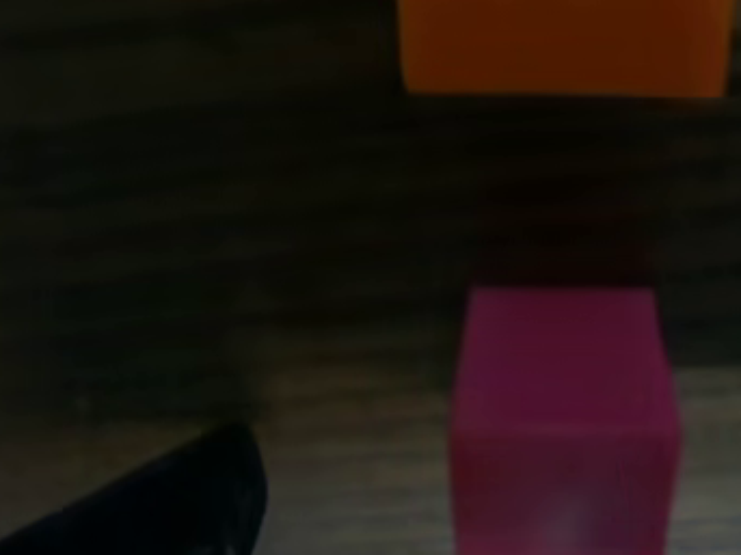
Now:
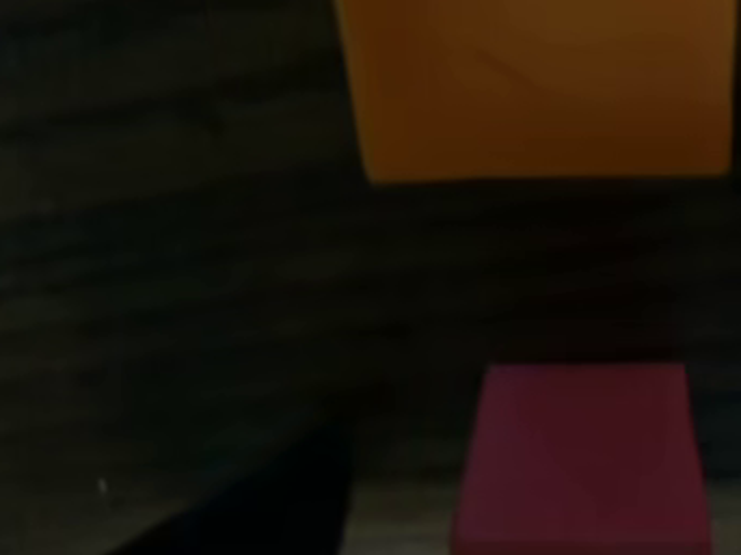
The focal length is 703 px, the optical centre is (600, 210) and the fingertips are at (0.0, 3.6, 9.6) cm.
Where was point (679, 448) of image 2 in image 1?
[656, 360]
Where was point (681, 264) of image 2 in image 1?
[661, 195]
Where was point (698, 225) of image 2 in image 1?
[679, 159]
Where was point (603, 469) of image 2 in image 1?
[586, 378]
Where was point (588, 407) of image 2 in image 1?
[568, 326]
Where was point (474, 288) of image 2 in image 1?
[461, 215]
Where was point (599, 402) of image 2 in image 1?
[578, 322]
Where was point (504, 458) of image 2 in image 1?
[491, 368]
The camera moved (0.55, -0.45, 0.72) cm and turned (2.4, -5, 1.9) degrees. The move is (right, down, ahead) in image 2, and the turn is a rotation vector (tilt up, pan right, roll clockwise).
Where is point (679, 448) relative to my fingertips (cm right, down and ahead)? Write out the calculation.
Same point in image 1: (656, 360)
Lens distortion: small
Corrected for the turn = (656, 360) rotated by (-2.4, 5, -1.9) degrees = (725, 390)
Disparity in y = 390 − 448 = -58 px
Pixels from centre = 390 − 210 = 180 px
Depth = (focal length × move down − pixels from centre × move ahead) / disparity = (703 × (-0.45) − 180 × 0.72) / (-58) = (-316.35 − 129.6) / (-58) = -445.95 / (-58) = 7.7 cm
Right of the camera = (x − centre x) × depth / focal length = (679 − 600) × 7.7 / 703 = 0.9 cm
Down from the camera = (y − centre y) × depth / focal length = (448 − 210) × 7.7 / 703 = 2.6 cm
Offset = (right, down, depth) − fingertips = (0.9, 2.6, 7.7) − (0.0, 3.6, 9.6) = (0.9, -1.0, -1.9) cm
Between the fingers? maybe
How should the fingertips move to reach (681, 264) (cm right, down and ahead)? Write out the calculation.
Same point in image 1: (661, 195)
Lens distortion: small
Corrected for the turn = (661, 195) rotated by (-2.4, 5, -1.9) degrees = (723, 221)
Disparity in y = 221 − 264 = -43 px
Pixels from centre = 221 − 210 = 11 px
Depth = (focal length × move down − pixels from centre × move ahead) / disparity = (703 × (-0.45) − 11 × 0.72) / (-43) = (-316.35 − 7.92) / (-43) = -324.27 / (-43) = 7.5 cm
Right of the camera = (x − centre x) × depth / focal length = (681 − 600) × 7.5 / 703 = 0.9 cm
Down from the camera = (y − centre y) × depth / focal length = (264 − 210) × 7.5 / 703 = 0.6 cm
Offset = (right, down, depth) − fingertips = (0.9, 0.6, 7.5) − (0.0, 3.6, 9.6) = (0.9, -3.0, -2.1) cm
Between the fingers? no
